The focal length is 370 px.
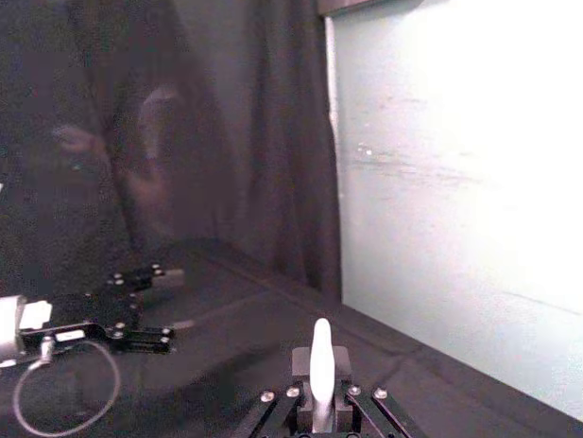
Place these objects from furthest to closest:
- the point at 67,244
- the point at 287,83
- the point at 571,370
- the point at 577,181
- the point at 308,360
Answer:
the point at 287,83 → the point at 67,244 → the point at 571,370 → the point at 577,181 → the point at 308,360

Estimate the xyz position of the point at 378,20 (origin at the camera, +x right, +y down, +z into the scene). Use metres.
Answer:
(0.167, -0.382, 0.709)

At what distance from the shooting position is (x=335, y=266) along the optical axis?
0.973 m

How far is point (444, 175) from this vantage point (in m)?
0.699

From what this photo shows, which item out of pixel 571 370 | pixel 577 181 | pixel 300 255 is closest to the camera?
pixel 577 181

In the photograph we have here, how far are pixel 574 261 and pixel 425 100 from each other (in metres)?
0.362

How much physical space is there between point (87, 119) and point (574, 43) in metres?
0.777

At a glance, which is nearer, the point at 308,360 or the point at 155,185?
the point at 308,360

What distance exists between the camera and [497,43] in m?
0.568

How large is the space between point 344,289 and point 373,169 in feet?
1.182

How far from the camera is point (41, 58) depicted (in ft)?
2.020

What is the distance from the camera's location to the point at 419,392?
0.402 m

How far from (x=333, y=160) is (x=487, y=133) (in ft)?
1.134

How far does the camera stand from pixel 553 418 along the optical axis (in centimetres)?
35.5

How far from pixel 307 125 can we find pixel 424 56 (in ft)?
0.934

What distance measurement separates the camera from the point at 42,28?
606mm

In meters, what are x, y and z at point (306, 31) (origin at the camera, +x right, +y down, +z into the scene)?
(0.032, -0.392, 0.775)

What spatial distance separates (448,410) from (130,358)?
377 mm

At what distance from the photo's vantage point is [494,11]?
1.836ft

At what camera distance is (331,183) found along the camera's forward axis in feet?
2.916

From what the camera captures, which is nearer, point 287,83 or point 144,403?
point 144,403

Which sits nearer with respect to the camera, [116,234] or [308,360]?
[308,360]

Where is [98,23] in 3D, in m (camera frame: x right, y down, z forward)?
(-0.334, -0.339, 0.641)
